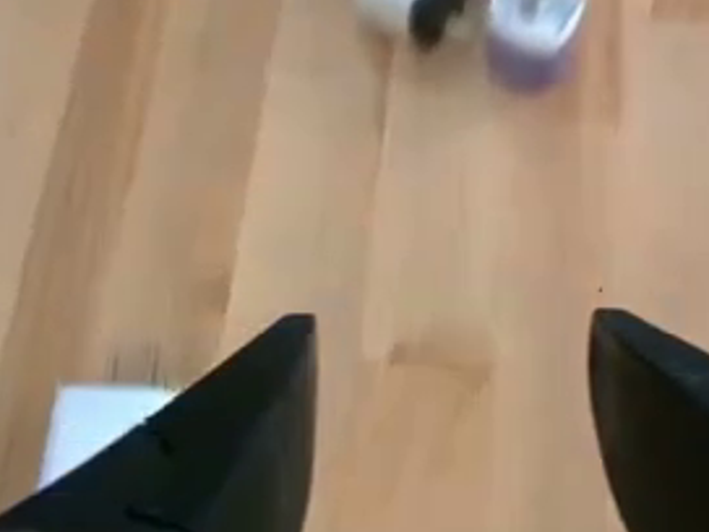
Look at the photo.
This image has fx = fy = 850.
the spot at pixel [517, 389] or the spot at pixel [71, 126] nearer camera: The spot at pixel [517, 389]
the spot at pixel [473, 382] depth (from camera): 10.7 inches
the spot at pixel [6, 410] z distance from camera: 11.2 inches
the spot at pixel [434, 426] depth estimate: 10.6 inches
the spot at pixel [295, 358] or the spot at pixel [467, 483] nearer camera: The spot at pixel [295, 358]
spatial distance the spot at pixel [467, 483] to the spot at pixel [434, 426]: 0.8 inches
